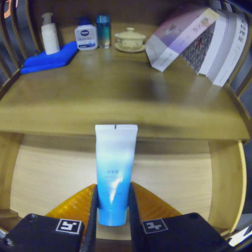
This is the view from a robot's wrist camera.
| true width of the white-to-blue squeeze tube near column 114, row 172 | 3.2 cm. |
| the folded blue cloth near column 49, row 59 depth value | 25.8 cm. |
| farther of the white-to-blue squeeze tube near column 114, row 172 and the lidded teacup near column 130, row 39 | The lidded teacup. |
